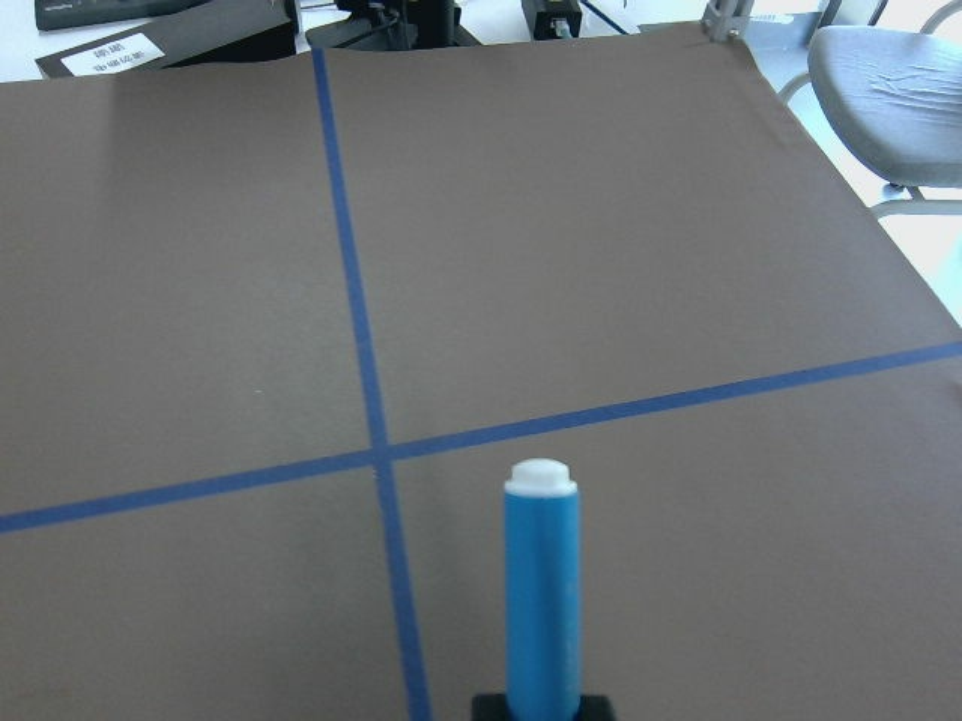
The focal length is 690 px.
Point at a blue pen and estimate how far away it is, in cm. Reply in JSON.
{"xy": [543, 589], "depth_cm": 14.6}
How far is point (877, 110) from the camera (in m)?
1.272
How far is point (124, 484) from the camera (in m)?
0.379
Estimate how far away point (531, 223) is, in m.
0.526
